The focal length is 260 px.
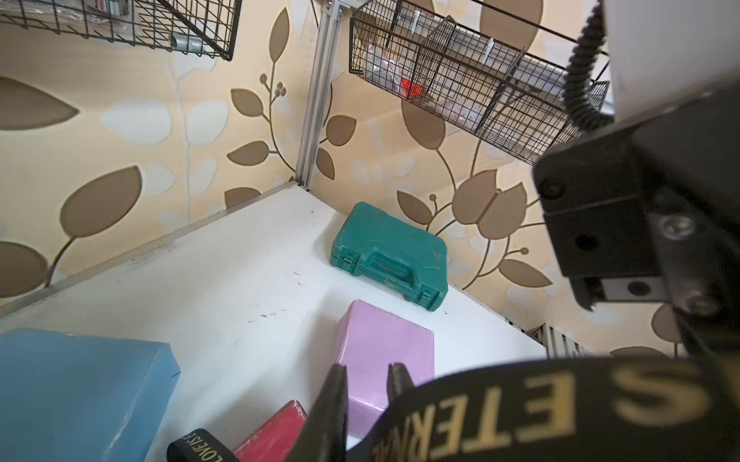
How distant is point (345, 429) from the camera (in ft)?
0.280

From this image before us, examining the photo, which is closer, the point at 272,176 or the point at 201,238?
the point at 201,238

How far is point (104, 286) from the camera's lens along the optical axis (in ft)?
1.183

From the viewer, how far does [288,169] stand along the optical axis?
0.706 m

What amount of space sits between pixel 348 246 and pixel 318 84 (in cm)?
38.1

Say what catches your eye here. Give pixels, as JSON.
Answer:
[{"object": "ribbon", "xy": [521, 408]}]

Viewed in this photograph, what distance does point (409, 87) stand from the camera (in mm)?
417

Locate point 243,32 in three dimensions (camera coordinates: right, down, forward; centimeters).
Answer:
(-20.6, -30.4, 42.3)

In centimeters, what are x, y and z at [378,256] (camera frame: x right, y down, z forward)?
(1.8, 4.9, 52.1)

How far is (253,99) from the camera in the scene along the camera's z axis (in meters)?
0.500

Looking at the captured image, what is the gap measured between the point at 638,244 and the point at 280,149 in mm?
659

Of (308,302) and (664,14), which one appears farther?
(308,302)

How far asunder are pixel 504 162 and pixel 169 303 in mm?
630

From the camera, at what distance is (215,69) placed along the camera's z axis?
1.352 ft

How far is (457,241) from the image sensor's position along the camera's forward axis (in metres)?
0.640

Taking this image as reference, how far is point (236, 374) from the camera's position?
0.335 metres

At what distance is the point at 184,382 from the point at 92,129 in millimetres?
313
